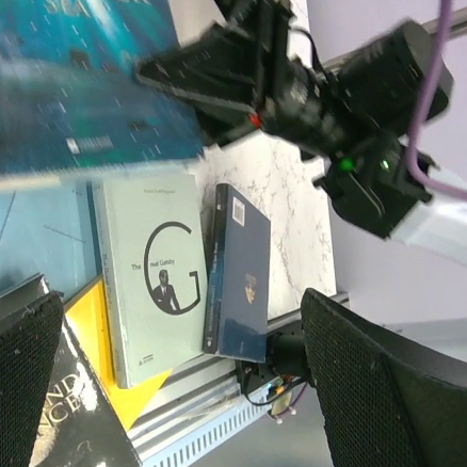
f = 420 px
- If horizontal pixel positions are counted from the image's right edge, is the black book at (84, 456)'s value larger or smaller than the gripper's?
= larger
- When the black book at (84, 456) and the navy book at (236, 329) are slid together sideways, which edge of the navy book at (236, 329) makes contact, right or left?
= left
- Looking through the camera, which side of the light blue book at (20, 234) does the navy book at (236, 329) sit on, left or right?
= right
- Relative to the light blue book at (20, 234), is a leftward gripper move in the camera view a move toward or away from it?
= toward
